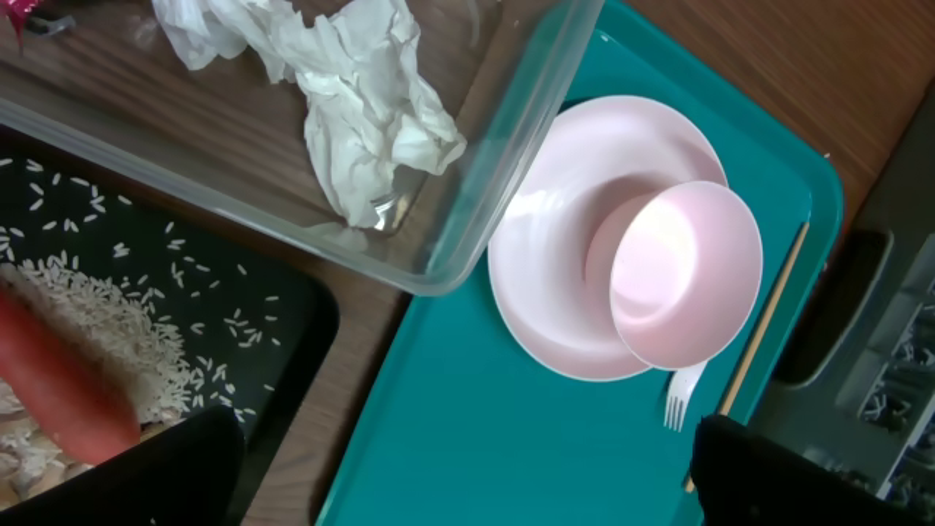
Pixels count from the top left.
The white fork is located 320 millimeters from the end effector's fingertips.
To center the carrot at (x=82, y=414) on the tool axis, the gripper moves 185 millimeters left and 91 millimeters down.
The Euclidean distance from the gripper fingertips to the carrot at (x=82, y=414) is 229 millimeters.
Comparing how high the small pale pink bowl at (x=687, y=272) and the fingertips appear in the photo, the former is higher.
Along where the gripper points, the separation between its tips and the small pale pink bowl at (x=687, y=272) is 238 millimeters.
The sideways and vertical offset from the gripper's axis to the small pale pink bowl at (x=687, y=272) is 160 millimeters right and 85 millimeters down.
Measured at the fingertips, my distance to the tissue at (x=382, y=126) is 201 millimeters.
